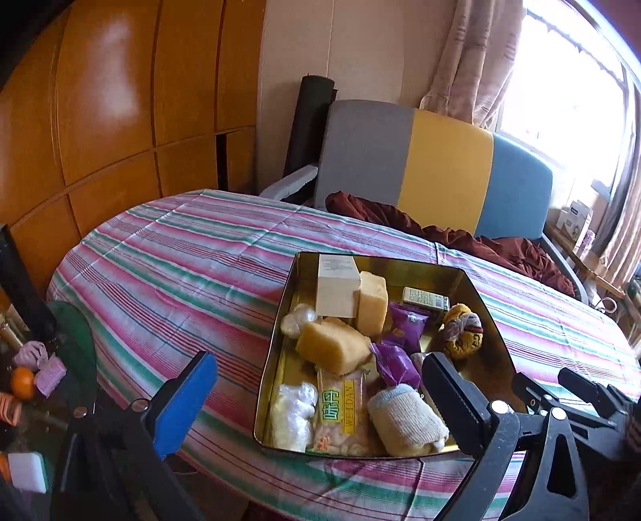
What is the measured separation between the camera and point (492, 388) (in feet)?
0.77

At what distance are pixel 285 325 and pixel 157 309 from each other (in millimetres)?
212

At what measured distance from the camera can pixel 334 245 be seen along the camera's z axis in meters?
0.48

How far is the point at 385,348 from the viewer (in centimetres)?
24.4

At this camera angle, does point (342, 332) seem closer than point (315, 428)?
No

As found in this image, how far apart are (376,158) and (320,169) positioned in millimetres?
259

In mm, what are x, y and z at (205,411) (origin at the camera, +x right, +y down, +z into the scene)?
(-118, 137, 211)

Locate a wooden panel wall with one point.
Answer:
(100, 120)

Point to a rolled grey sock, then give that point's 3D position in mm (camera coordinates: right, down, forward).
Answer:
(405, 420), at (72, 118, 173)

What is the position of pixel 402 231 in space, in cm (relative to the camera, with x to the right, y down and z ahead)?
(22.1, -12.9, 61.2)

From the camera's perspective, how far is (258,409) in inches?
6.86

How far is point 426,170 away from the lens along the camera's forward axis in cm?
88.8

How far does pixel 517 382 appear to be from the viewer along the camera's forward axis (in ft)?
0.45

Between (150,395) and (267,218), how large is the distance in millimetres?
453

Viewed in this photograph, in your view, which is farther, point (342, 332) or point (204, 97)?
point (204, 97)

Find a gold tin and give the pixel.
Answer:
[276,341]

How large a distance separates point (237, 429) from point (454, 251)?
550 mm

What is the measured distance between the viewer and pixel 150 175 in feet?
2.29

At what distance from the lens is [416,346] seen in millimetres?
278

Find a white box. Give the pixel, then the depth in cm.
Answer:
(336, 289), 28.0 cm

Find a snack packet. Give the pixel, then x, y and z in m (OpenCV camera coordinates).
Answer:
[341,412], at (0.020, 0.120, 0.198)

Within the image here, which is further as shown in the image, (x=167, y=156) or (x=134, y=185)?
(x=167, y=156)
